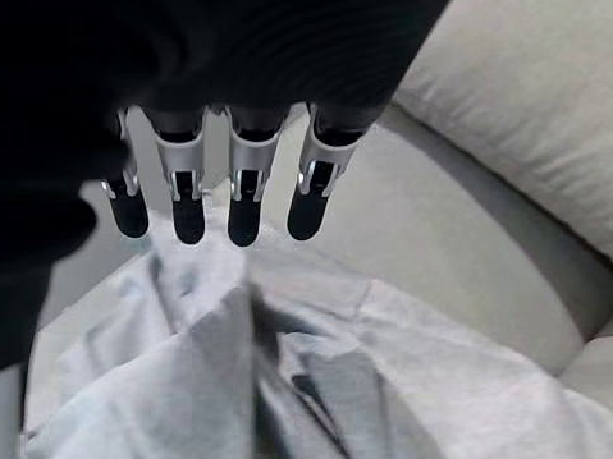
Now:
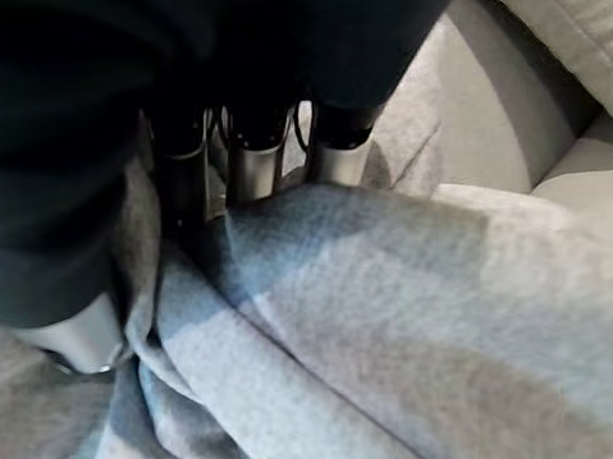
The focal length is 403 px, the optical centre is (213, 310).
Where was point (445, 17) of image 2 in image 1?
[469, 200]
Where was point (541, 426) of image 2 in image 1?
out of view
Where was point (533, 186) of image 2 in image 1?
[580, 345]
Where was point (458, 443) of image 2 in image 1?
out of view
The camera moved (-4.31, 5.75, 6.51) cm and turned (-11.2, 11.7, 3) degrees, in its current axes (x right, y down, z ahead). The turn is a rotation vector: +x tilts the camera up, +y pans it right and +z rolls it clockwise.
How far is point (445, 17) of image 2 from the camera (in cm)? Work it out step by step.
In image 1: (469, 200)
Lens distortion: small
Without the rotation = (469, 200) rotated by (11.2, -11.7, -3) degrees = (372, 114)
Parallax in y = 114 - 17 = 97 px
Pixels from centre = 114 - 310 = -196 px
Depth = (focal length * move down - pixels from centre * move ahead) / parallax = (403 * 5.75 - (-196) * 6.51) / 97 = (2317.25 - (-1275.96)) / 97 = 3593.21 / 97 = 37.0 cm
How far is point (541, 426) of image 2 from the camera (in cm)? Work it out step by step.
In image 1: out of view, so can't triangulate
Estimated depth ≈ 8.7 cm
